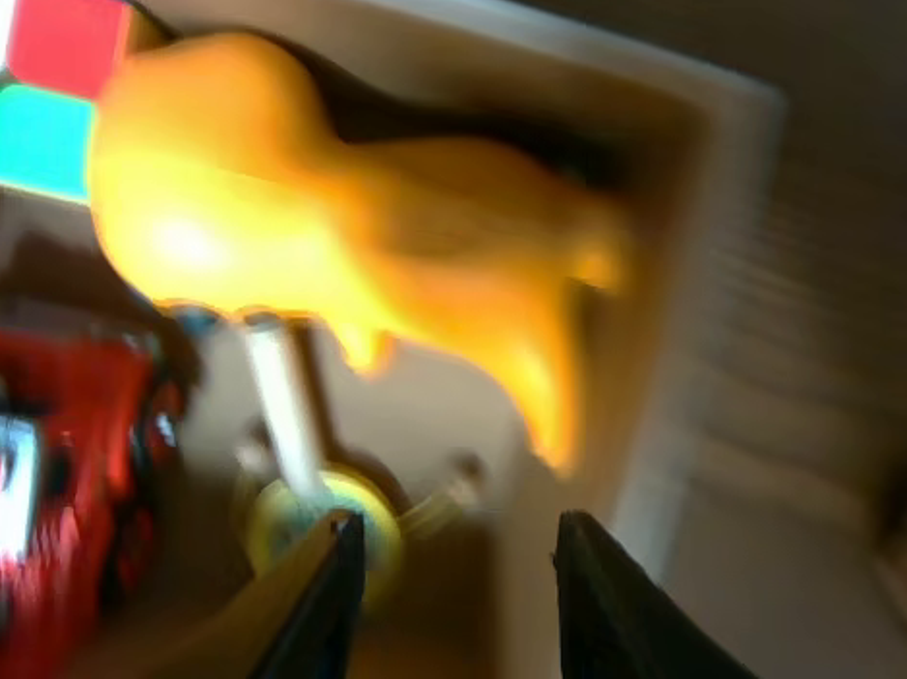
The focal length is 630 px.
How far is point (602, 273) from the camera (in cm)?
16.0
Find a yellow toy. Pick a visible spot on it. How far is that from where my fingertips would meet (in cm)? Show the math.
Where the fingertips would meet: at (455, 558), depth ≈ 9.5 cm
Yellow toy: at (412, 240), depth ≈ 14.5 cm
Forward = object depth - fingertip depth = 14.5 - 9.5 = 5.0 cm
Right of the fingertips ≈ -1.0 cm
Down from the fingertips ≈ -5.5 cm
Total distance = √(forward² + right² + down²) = √(5.0² + (-1.0)² + (-5.5)²) = 7.5 cm
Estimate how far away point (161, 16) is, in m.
0.151
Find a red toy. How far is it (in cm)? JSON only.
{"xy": [86, 380], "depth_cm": 16.5}
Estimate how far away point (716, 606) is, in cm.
24.5
